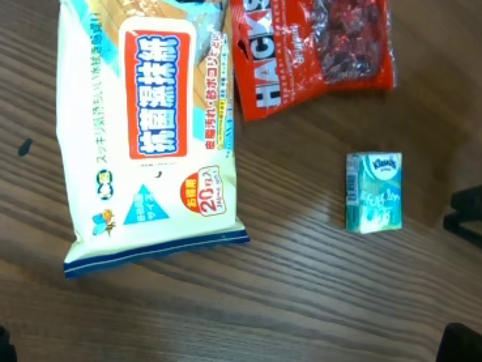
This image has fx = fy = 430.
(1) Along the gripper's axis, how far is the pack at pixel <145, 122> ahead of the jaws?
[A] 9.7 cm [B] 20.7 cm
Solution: [B]
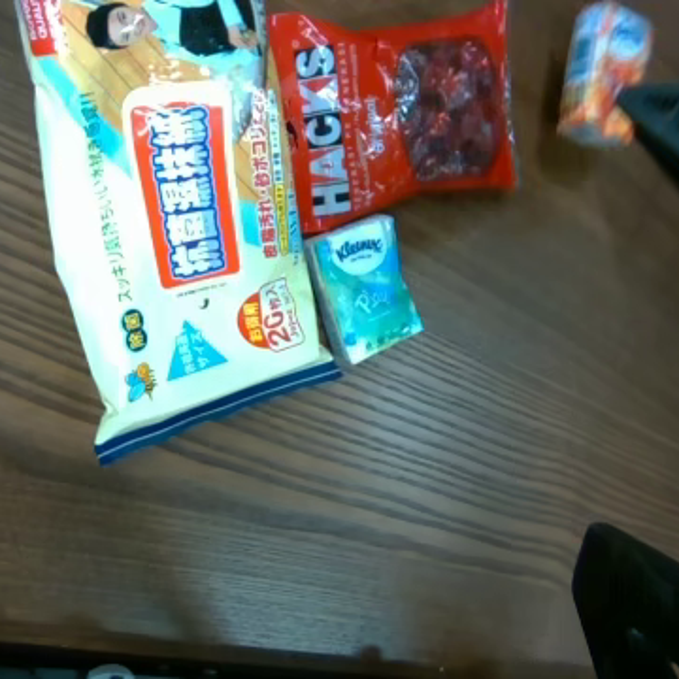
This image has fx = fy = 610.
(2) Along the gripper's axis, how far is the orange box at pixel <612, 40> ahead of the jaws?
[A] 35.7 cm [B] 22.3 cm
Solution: [A]
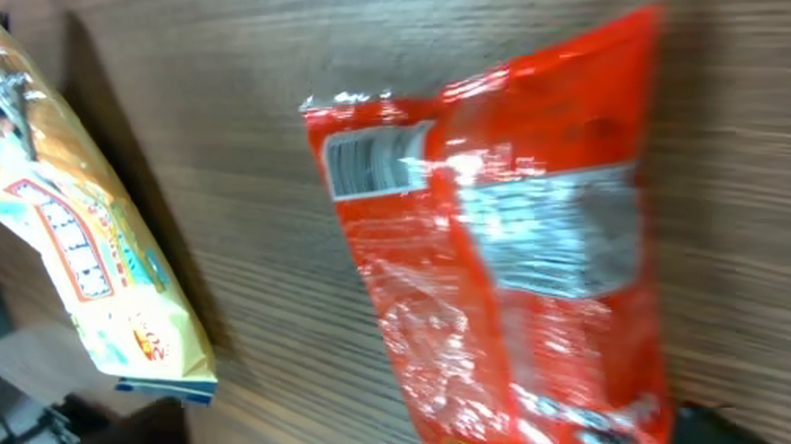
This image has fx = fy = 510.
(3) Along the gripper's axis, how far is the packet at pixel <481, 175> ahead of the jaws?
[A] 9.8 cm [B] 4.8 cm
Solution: [B]
